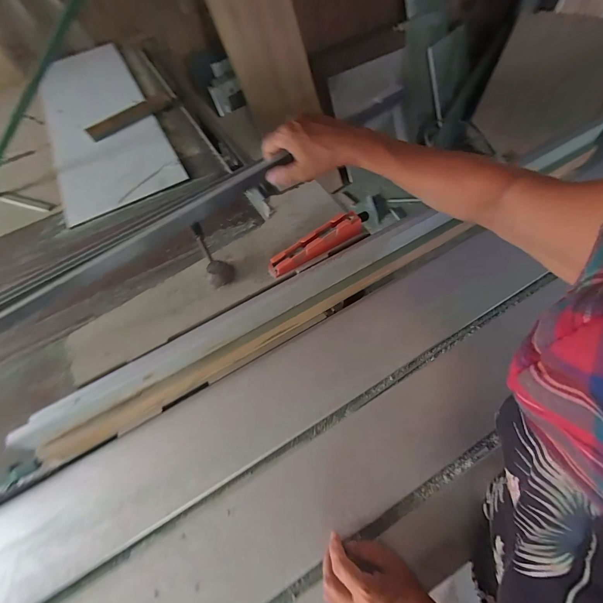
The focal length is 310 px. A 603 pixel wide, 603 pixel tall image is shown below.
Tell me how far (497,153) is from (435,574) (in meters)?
1.927

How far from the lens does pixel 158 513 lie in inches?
17.01

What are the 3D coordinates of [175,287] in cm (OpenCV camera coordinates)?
(-22.6, -2.5, 55.3)

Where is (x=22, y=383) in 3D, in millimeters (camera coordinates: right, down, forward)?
(-490, 144, 539)

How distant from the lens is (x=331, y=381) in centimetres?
53.7

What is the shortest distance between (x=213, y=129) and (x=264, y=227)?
0.560 m

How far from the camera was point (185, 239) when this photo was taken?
678 mm

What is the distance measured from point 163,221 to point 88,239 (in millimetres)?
166

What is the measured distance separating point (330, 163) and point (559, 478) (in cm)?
38.1

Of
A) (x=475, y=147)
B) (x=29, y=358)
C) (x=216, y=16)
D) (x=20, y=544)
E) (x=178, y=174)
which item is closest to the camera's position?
(x=20, y=544)

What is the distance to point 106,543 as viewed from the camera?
42.0 cm

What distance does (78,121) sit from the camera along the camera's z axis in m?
0.858

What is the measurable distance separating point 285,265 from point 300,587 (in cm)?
45.2

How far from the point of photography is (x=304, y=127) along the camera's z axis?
14.85 inches

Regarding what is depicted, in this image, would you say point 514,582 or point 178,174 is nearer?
point 514,582

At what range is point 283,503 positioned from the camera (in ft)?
1.387

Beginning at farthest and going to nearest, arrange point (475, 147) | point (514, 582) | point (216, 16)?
point (475, 147), point (216, 16), point (514, 582)

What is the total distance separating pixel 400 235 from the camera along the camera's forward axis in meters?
0.533

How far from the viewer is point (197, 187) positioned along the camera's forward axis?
739mm

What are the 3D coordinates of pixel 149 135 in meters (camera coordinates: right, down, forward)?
(-0.428, -0.467, 0.863)

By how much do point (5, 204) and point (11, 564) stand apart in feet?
2.512

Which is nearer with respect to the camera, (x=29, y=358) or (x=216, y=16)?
(x=29, y=358)

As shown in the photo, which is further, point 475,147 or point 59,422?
point 475,147
